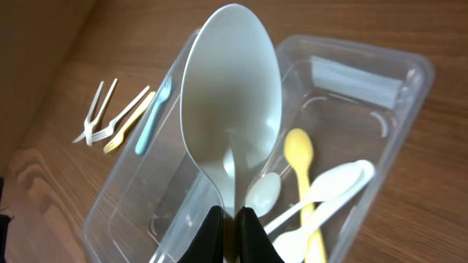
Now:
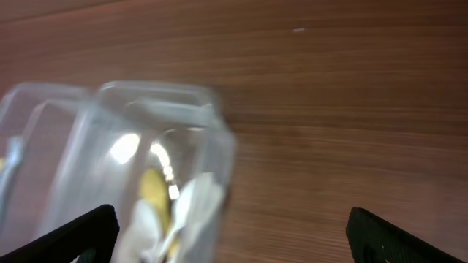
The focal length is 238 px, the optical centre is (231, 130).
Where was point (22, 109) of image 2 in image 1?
[174, 54]
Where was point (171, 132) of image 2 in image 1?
[319, 100]
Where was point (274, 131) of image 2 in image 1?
[455, 123]
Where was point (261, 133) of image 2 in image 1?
[435, 121]
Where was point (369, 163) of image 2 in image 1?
out of view
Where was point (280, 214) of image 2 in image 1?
[444, 215]
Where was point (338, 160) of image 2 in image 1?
out of view
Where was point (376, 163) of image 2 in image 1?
out of view
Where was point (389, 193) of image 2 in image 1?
out of view
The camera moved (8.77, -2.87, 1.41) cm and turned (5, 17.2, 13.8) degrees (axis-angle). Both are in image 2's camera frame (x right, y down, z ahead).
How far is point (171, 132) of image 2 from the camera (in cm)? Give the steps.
In image 1: (319, 100)
Lens distortion: small
Corrected for the turn = (319, 100) rotated by (-5, -17.2, -13.8) degrees = (238, 111)
Shift in x = 238 - 171 = 67 px
Pixels from centre = 238 - 231 = 7 px
Depth = (focal length × move right - pixels from centre × move ahead) / shift = (238 × 8.77 - 7 × 1.41) / 67 = (2087.26 - 9.87) / 67 = 2077.39 / 67 = 31.0 cm
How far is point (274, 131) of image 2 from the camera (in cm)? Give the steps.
In image 1: (455, 123)
Lens distortion: small
Corrected for the turn = (455, 123) rotated by (-5, -17.2, -13.8) degrees = (343, 108)
Shift in x = 343 - 274 = 69 px
Pixels from centre = 343 - 231 = 112 px
Depth = (focal length × move right - pixels from centre × move ahead) / shift = (238 × 8.77 - 112 × 1.41) / 69 = (2087.26 - 157.92) / 69 = 1929.34 / 69 = 28.0 cm
